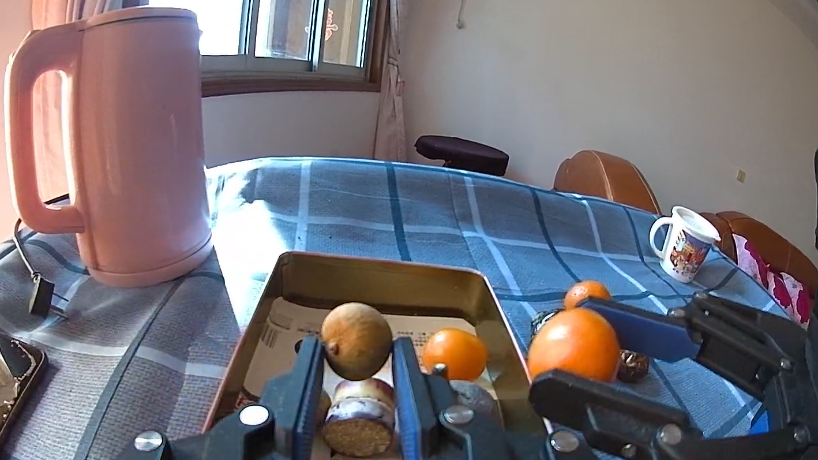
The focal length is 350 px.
Which statement about distance from the camera is true: the brown round fruit at (355, 333) is nearer or the dark stool at (458, 154) is nearer?
Answer:
the brown round fruit is nearer
Suppose the dark stool at (458, 154) and the brown round fruit at (355, 333) were aligned directly in front of the lens, one behind the other. Which would be hidden, the dark stool at (458, 154) or the brown round fruit at (355, 333)?
Answer:
the dark stool
